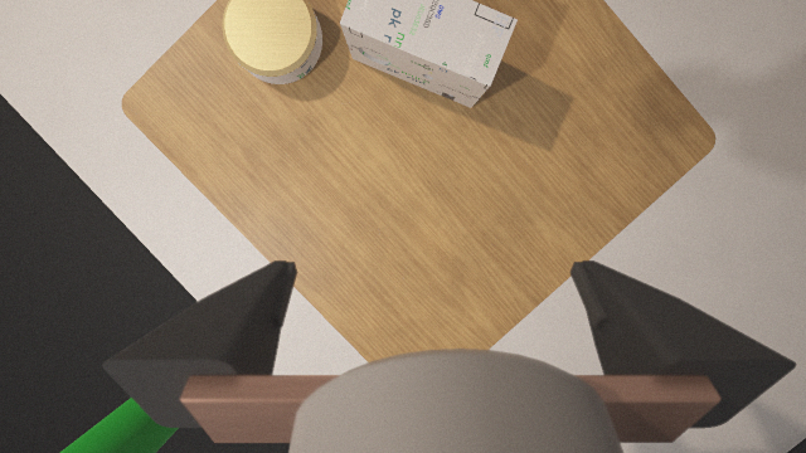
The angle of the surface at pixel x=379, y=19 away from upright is 90°.
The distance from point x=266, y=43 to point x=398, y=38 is 5.0in.
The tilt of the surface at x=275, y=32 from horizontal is 0°.
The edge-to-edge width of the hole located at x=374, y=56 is 1.3in.
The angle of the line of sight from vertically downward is 5°.
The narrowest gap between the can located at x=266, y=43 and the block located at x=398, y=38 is 1.2in.
